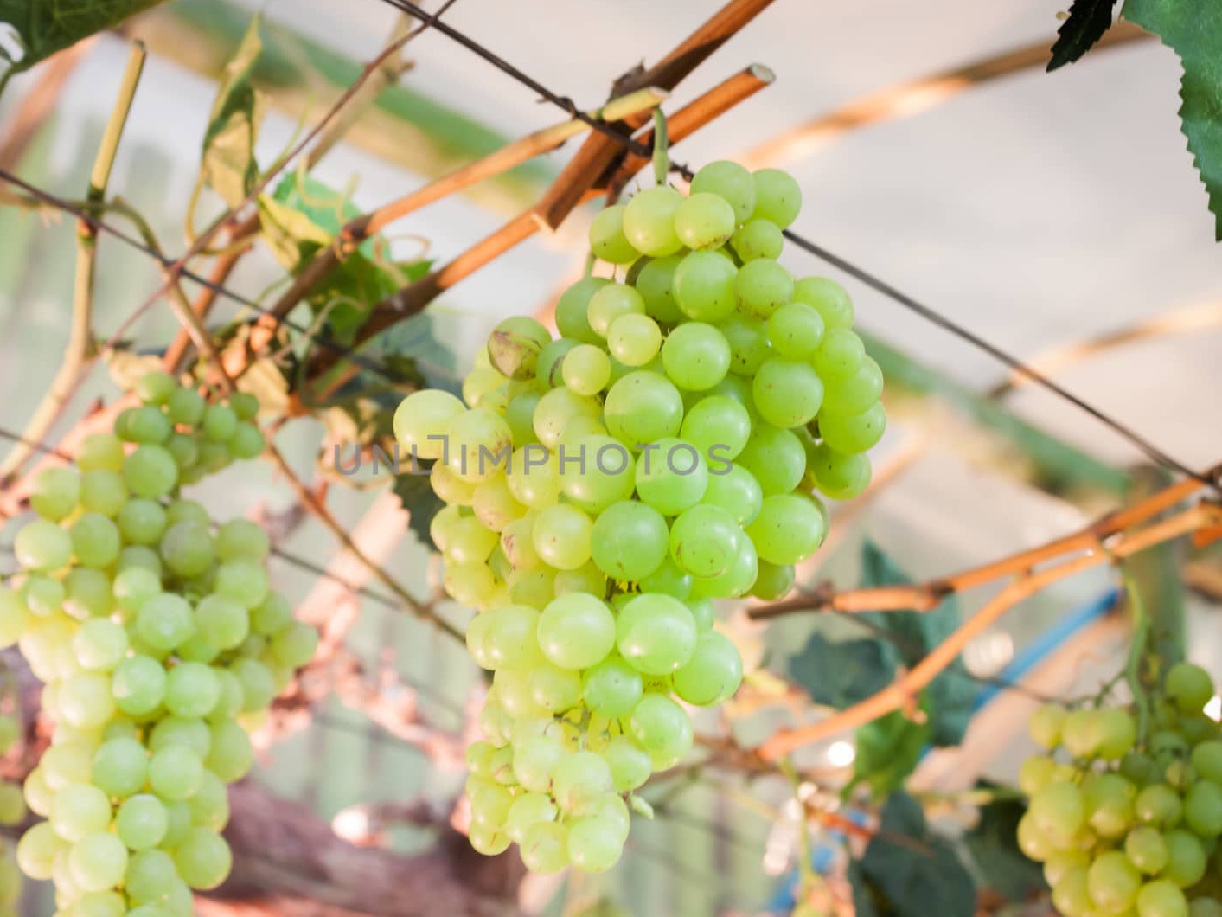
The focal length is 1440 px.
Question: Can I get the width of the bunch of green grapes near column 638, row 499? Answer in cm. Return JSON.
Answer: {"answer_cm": 11.5}

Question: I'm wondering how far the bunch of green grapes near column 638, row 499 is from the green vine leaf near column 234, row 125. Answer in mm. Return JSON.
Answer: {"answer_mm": 261}

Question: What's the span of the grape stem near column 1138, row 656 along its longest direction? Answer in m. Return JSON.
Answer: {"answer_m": 0.068}

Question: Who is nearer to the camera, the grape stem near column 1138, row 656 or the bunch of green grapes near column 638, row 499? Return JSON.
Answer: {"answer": "bunch of green grapes"}

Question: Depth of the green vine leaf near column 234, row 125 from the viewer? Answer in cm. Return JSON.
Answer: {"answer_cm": 55.4}

